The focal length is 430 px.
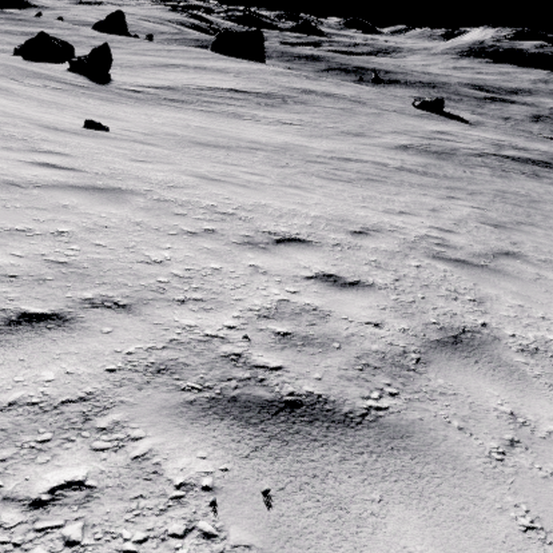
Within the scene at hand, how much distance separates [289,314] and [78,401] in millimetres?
1528

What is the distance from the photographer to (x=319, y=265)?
13.5 ft

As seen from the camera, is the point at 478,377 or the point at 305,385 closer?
the point at 305,385

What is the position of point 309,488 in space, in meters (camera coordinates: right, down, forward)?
(0.13, 0.81, 1.59)

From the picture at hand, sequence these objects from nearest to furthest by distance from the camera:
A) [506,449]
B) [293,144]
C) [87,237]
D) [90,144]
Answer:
1. [506,449]
2. [87,237]
3. [90,144]
4. [293,144]

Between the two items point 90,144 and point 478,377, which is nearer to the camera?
point 478,377

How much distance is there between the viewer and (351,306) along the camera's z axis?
3350mm

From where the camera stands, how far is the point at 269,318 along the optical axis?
2885 millimetres

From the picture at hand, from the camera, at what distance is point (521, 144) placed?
96.4ft

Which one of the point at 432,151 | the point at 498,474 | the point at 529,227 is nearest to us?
the point at 498,474

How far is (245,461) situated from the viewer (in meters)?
1.65

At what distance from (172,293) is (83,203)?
2.07 meters

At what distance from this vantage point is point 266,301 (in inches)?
123

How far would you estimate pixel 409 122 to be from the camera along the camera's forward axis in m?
30.6

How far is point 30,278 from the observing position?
270 centimetres

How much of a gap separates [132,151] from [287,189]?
3.03m

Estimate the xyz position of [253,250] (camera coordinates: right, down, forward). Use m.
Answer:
(-0.20, -0.24, 4.13)

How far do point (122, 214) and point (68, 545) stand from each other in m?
3.53

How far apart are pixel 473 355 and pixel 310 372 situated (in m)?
1.40

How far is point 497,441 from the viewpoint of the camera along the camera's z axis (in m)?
2.14

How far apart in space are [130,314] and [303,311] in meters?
1.17

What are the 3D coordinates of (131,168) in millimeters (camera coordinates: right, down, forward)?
(-2120, -1587, 6706)

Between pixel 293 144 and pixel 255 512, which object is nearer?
pixel 255 512
